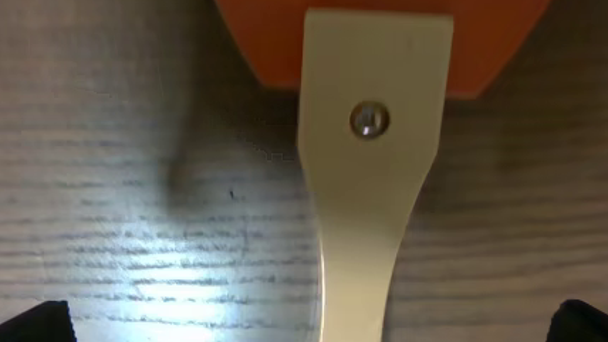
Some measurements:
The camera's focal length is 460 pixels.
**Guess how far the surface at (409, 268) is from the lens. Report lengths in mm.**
137 mm

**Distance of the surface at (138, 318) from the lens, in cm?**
13.9 cm

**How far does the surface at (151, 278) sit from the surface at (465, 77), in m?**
0.103 m

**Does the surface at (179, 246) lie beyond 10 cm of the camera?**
yes

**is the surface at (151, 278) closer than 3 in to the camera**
no

